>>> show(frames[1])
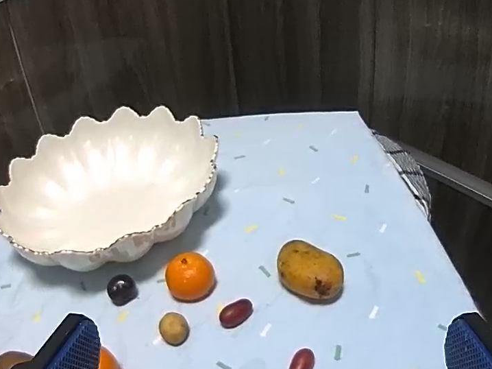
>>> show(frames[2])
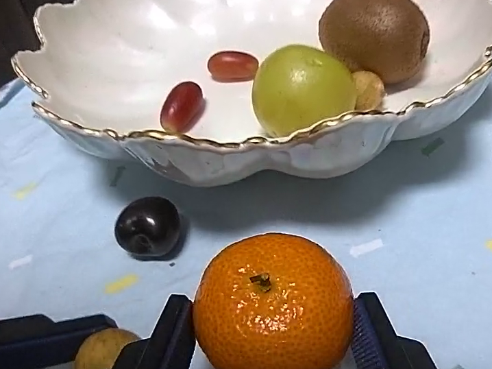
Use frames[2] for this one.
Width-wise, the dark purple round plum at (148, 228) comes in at 1.3 in.
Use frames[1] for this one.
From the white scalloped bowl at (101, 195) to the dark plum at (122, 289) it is 7.4 in.
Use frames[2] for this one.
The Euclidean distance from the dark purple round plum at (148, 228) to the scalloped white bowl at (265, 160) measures 2.4 in.
